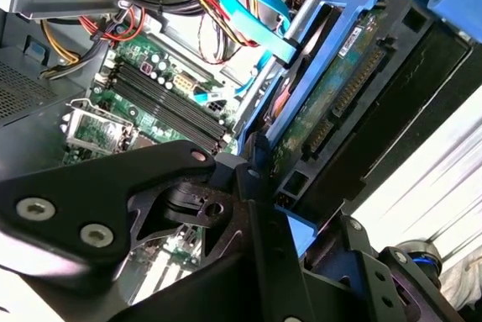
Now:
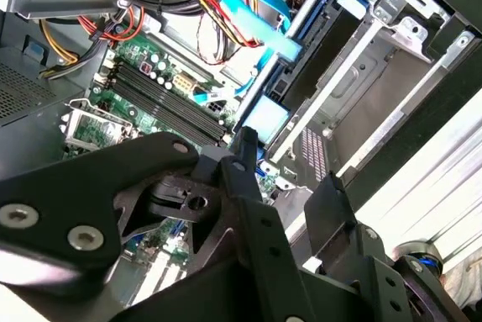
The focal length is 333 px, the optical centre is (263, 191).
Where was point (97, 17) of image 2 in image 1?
[98, 17]
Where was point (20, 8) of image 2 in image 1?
[22, 9]
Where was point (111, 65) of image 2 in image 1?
[112, 65]
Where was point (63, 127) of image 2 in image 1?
[64, 127]
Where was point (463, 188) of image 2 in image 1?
[462, 187]
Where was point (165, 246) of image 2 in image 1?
[165, 246]
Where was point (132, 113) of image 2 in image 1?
[132, 112]
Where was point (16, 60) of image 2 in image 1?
[17, 60]
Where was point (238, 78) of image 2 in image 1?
[238, 78]
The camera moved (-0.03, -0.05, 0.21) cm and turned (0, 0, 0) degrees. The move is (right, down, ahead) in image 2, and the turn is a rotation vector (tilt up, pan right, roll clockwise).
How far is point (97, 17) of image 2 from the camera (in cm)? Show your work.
Same point in image 1: (98, 17)
Lens distortion: small
Without the rotation = (98, 17) rotated by (0, 0, 0) degrees = (98, 17)
Disparity in x = 98 - 97 = 1 px, too small to triangulate
Depth by eye ≈ 29.7 cm
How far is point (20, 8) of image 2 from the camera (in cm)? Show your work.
Same point in image 1: (22, 9)
Lens distortion: small
Without the rotation = (22, 9) rotated by (0, 0, 0) degrees = (22, 9)
Disparity in x = 22 - 20 = 2 px, too small to triangulate
Depth by eye ≈ 20.2 cm
